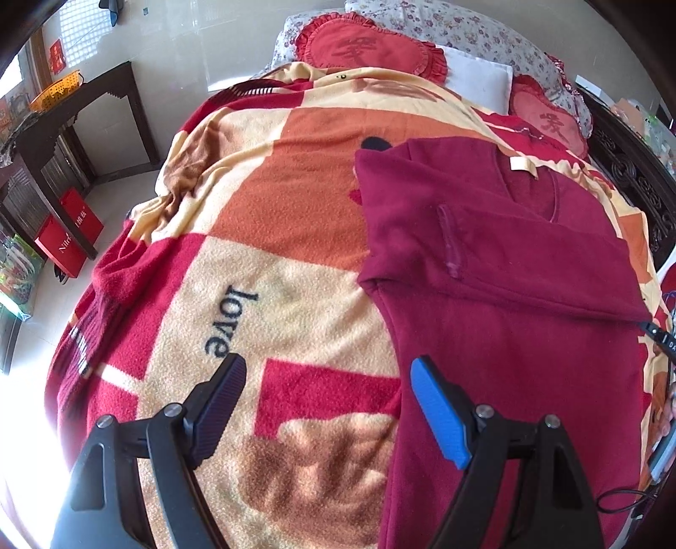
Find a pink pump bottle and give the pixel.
No pink pump bottle in view, so I can't say.
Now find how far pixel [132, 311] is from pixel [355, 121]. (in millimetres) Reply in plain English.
The distance of pixel [355, 121] from pixel [132, 311] is about 305 mm.
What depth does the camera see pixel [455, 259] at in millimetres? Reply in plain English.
Relative to the camera, pixel [455, 259] sits at a depth of 179 mm.
